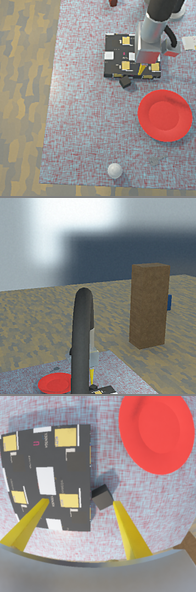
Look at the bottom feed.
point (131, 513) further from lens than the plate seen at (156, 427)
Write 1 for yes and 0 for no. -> 1
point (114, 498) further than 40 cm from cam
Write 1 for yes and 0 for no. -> 0
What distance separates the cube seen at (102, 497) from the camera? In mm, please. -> about 170 mm
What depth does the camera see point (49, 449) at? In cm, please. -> about 13.2 cm
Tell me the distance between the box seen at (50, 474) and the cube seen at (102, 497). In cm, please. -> about 8.4 cm
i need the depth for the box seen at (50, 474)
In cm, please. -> about 14.9 cm
